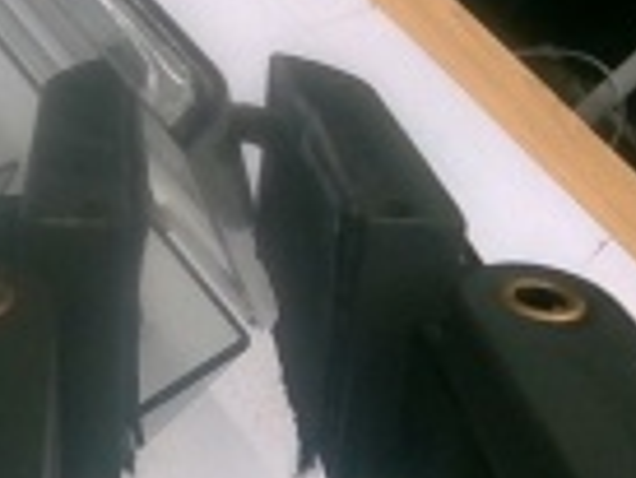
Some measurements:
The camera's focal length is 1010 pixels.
1. Checking: how far is the spot at (322, 197) from my camera right now? (Unit: inches) Tell me briefly.
Roughly 3.3 in.
2. What's the depth of the spot at (350, 461) in this frame? (Unit: inches) Tell me briefly.
Roughly 3.4 in.
3. Report the depth value at the spot at (48, 285). (Unit: inches) Tell me briefly.
Maybe 2.9 in.
4. Could you work out the distance between the spot at (401, 461) and the spot at (494, 336)? (Unit: inches) Tell me briefly.
That's roughly 0.8 in.
5. How far into the scene is the spot at (494, 336), counting from the camera? (Unit: inches) Tell me briefly.
About 2.9 in from the camera.
6. Estimate the camera's range to the spot at (401, 461). (Unit: inches) Tell me briefly.
Roughly 3.4 in from the viewpoint.
7. From where this photo was taken, how far away is the spot at (499, 317)? (Unit: inches) Tell me briefly.
It's about 2.9 in away.
8. In this picture, how far from the camera is the spot at (341, 11)? (Unit: inches) Tell me briefly.
The camera is 14.9 in from the spot at (341, 11).
